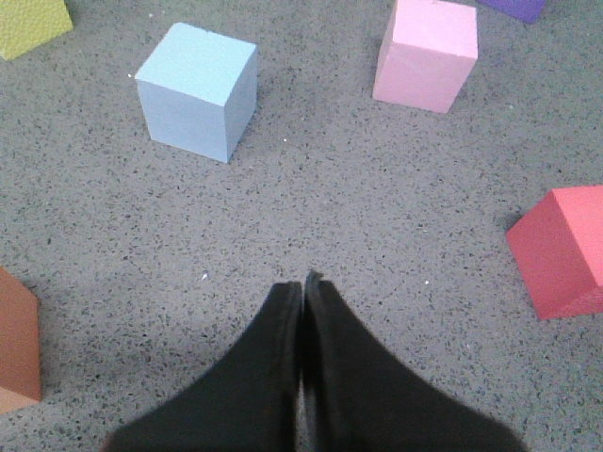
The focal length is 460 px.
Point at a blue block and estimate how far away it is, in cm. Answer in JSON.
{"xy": [198, 79], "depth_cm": 29.2}
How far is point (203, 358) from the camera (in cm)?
26.3
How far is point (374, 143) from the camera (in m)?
0.36
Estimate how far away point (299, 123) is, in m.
0.36
